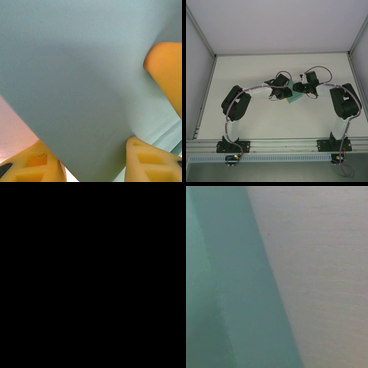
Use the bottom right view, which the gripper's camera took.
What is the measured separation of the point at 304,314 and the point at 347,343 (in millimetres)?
15

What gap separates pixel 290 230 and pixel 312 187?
1.5 centimetres

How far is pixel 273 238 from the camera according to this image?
111 millimetres

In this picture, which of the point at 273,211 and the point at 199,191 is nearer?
the point at 199,191

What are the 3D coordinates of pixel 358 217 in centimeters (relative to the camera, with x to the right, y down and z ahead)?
(2.4, -1.8, 10.0)

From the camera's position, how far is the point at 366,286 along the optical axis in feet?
0.318

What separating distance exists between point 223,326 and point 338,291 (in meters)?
0.040

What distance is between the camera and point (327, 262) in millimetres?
103

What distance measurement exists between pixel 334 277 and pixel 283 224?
2.5 cm

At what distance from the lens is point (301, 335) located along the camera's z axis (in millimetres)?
104

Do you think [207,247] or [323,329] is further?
[323,329]

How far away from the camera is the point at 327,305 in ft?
0.333

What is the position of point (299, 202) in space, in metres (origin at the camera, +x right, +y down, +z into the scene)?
(0.007, -0.024, 0.108)

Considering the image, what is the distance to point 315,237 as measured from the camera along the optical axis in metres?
0.105

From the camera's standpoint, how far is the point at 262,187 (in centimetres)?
11.5

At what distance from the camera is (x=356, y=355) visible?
3.79 inches

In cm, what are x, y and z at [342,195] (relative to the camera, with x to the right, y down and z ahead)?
(2.0, -2.5, 10.2)

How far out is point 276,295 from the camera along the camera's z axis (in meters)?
0.104

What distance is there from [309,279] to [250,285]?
0.021 metres

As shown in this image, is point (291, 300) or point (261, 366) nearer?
point (261, 366)
